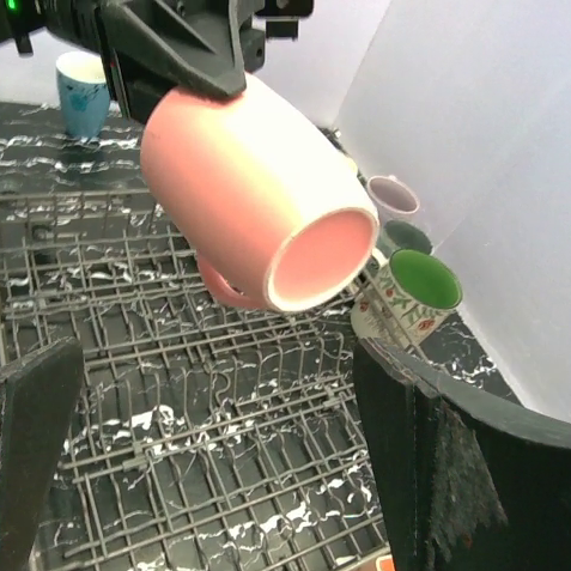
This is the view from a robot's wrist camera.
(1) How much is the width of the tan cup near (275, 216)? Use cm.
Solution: 7.5 cm
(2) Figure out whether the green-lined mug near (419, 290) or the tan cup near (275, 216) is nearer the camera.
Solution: the tan cup
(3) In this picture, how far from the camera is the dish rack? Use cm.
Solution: 47.6 cm
